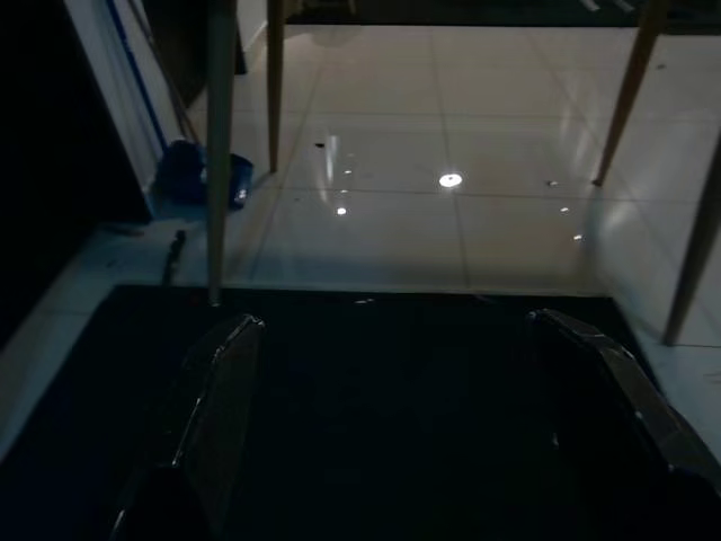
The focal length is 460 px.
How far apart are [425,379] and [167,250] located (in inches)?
29.61

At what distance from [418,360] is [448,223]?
476 millimetres

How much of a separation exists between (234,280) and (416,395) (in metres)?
0.527

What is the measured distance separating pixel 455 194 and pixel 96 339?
102.0cm

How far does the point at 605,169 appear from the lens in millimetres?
1377

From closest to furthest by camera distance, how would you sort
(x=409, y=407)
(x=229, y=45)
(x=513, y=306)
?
(x=229, y=45)
(x=409, y=407)
(x=513, y=306)

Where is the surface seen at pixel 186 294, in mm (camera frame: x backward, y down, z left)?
(-1104, 51, 429)

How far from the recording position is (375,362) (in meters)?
0.968

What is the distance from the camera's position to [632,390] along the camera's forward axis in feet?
0.253

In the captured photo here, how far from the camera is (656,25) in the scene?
1025mm

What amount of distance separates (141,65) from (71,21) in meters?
0.233

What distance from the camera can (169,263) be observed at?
1.177 metres

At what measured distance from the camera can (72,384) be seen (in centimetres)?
93.4

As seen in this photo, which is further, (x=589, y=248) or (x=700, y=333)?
(x=589, y=248)

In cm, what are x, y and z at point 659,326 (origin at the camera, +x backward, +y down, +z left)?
(-104.4, 11.9, -65.8)

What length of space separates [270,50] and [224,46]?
0.443 meters

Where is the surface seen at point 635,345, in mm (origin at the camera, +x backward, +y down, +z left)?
(-1006, 156, -583)

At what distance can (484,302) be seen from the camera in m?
1.088

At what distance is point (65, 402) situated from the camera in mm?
907

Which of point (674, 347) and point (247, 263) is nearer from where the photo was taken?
point (674, 347)

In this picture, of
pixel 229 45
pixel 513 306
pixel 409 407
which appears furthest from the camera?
pixel 513 306

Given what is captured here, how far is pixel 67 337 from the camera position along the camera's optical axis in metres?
1.014

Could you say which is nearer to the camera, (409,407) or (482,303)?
(409,407)
